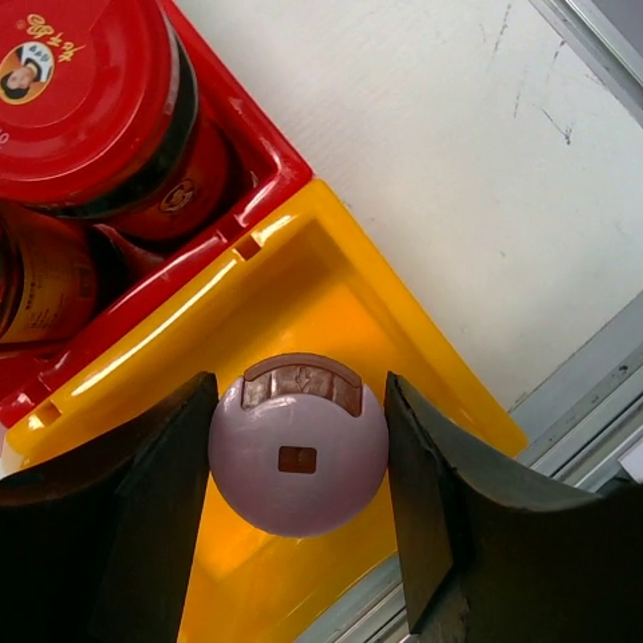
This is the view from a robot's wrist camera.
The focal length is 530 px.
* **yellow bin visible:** Yes.
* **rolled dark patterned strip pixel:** Can't see any rolled dark patterned strip.
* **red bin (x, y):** (260, 172)
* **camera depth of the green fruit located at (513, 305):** Not in this picture.
